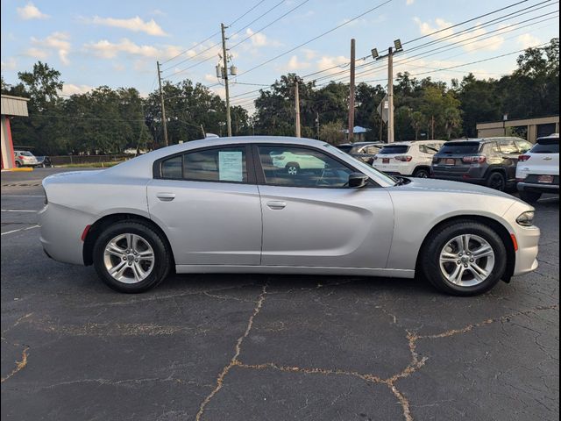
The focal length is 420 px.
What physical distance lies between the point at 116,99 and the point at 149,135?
706 cm

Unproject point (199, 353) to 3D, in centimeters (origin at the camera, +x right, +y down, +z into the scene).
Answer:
(-58, 102, 298)

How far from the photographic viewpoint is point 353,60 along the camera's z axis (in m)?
24.8

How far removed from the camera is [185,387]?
2.60m

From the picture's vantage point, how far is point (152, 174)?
4.10 metres

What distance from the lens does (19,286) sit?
4.25 m

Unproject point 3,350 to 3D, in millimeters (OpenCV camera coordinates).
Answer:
(-1007, 509, 1521)

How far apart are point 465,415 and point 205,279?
286 cm

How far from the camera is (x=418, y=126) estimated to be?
51.6 metres

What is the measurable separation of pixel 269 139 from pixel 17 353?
2.79m

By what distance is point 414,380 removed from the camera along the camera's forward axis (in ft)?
8.70

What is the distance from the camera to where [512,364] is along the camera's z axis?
111 inches

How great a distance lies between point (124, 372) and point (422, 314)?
2388mm

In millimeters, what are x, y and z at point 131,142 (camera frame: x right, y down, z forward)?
(-23045, -10475, 64438)

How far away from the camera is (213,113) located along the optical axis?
242 feet

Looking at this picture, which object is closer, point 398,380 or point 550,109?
point 398,380

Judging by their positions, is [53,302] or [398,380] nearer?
[398,380]

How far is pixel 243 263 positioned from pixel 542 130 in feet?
132

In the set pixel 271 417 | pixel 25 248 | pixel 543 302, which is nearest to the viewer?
pixel 271 417

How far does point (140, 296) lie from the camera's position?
4.04m

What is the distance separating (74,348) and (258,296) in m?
1.61

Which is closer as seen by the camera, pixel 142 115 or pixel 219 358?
pixel 219 358

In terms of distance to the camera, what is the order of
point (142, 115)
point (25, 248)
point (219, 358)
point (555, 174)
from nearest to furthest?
point (219, 358) → point (25, 248) → point (555, 174) → point (142, 115)
